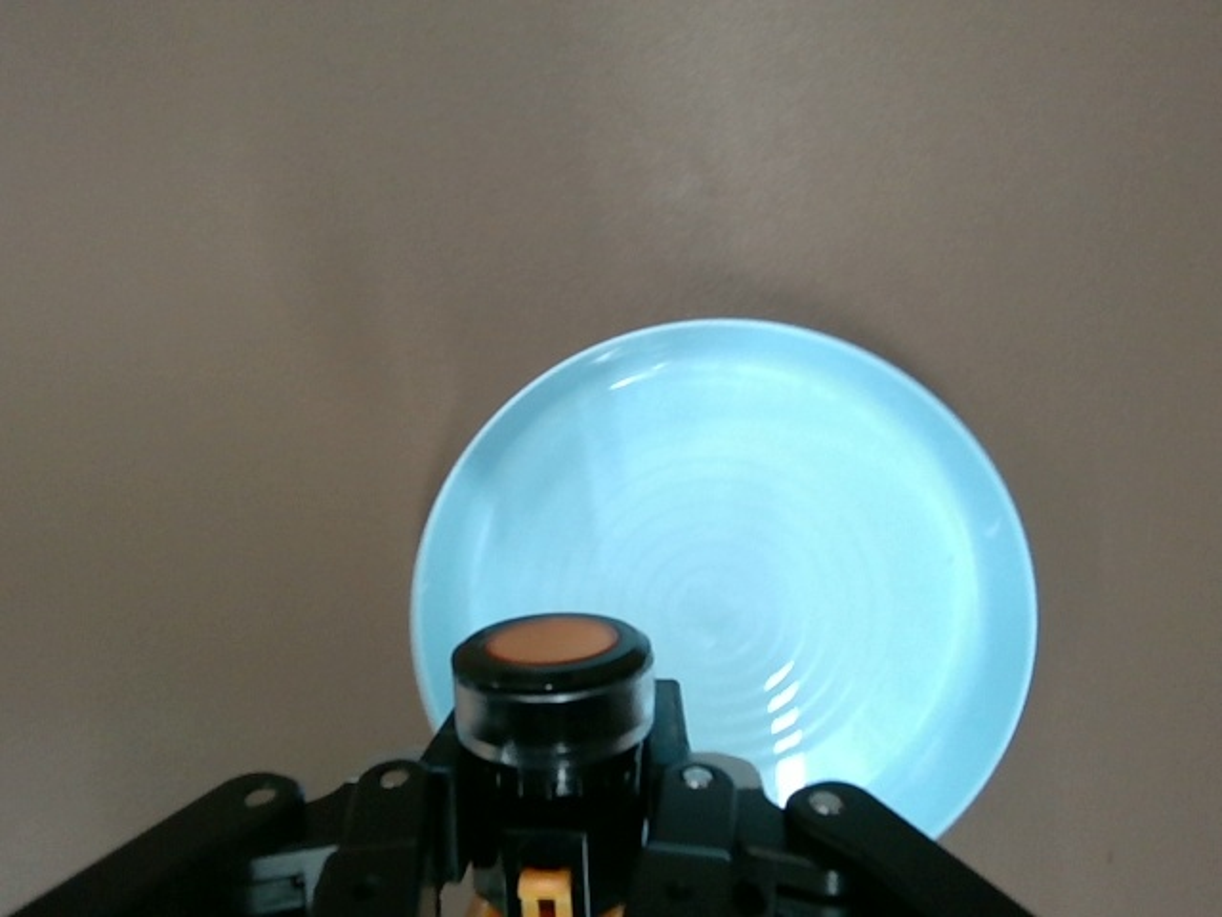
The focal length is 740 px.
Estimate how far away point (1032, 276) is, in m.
0.219
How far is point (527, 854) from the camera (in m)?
0.115
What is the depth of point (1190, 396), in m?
0.221
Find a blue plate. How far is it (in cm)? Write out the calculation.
Pixel: (749, 491)
Opposite edges: (444, 488), (1035, 619)
Apparent size = √((1035 - 444)² + (619 - 488)²) = 605 px
True size ≈ 17.8 cm
Depth = focal length × true size / apparent size = 740 × 17.8 / 605 = 21.8 cm
